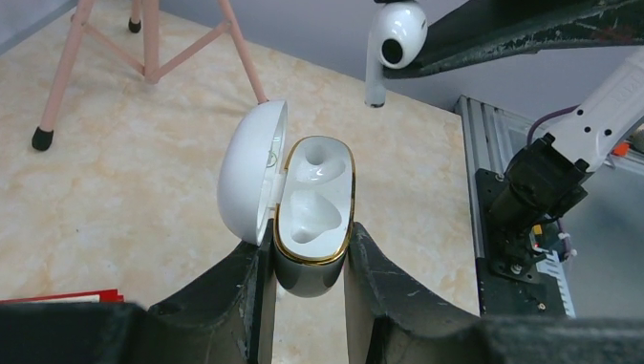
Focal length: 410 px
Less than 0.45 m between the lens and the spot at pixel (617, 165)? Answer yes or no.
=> no
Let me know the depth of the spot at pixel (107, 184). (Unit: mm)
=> roughly 468 mm
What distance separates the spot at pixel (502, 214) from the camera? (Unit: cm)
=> roughly 57.9 cm
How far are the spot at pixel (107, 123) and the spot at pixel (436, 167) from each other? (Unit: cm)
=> roughly 48.3 cm
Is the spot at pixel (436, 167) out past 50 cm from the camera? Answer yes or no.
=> yes
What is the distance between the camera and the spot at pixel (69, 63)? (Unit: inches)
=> roughly 17.2 in
